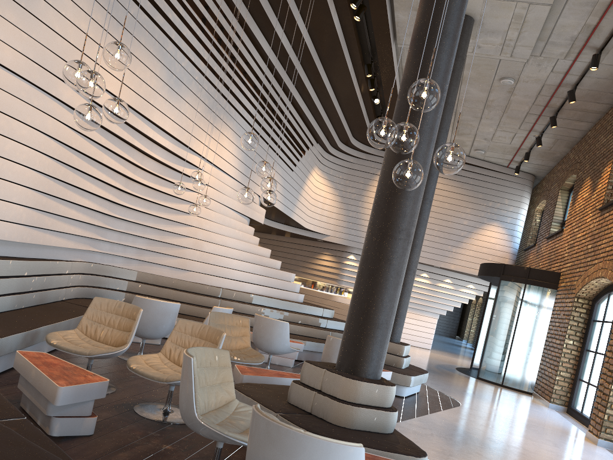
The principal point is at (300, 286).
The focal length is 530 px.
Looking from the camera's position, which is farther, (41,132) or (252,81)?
(252,81)

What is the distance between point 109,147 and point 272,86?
5.39 m

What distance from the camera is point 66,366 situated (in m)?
3.78

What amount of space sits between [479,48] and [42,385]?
9.00 meters

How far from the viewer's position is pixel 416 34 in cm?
416

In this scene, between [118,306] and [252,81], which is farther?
[252,81]

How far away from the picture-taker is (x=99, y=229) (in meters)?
7.34

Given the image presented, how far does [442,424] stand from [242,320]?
275cm

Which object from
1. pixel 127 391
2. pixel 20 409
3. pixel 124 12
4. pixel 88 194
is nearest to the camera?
pixel 20 409

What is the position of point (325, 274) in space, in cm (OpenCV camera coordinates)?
(82, -43, 1740)

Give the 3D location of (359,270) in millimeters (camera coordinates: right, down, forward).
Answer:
(473, -134, 4222)

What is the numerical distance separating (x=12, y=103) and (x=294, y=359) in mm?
5078

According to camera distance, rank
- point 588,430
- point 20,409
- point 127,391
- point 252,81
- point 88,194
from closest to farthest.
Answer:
point 20,409 → point 127,391 → point 88,194 → point 588,430 → point 252,81

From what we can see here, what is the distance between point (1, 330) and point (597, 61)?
9396mm

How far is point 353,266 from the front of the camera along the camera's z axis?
16.9 metres

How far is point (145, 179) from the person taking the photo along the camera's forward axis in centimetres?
740

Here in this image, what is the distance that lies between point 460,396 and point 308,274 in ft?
31.2

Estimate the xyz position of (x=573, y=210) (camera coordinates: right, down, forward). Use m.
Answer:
(6.13, -1.72, 11.85)

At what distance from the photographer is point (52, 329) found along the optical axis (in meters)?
5.27

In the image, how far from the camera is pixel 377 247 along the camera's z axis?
4.11 m

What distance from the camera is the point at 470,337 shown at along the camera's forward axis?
27.3 m

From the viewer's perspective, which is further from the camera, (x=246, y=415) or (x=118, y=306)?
(x=118, y=306)

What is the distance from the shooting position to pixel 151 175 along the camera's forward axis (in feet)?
24.7
